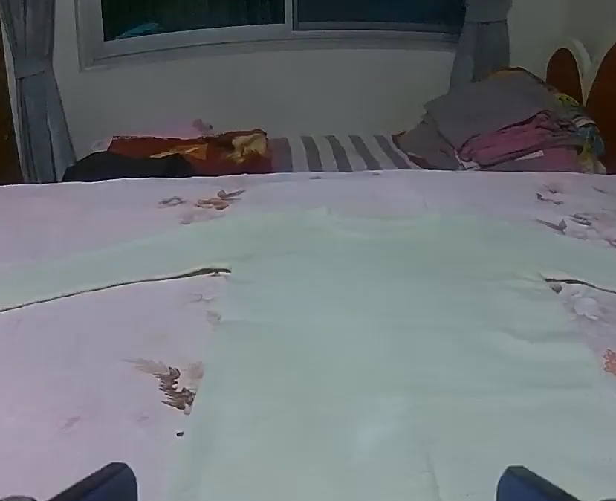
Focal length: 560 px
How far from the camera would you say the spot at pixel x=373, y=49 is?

The spot at pixel x=373, y=49 sits 7 ft from the camera.

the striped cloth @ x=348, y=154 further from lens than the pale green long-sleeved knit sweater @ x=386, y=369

yes

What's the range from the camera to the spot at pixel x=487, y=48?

From the look of it, the spot at pixel x=487, y=48 is 7 ft from the camera.

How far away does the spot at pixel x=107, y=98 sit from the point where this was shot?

The distance between the lens and the spot at pixel x=107, y=98 is 7 ft.

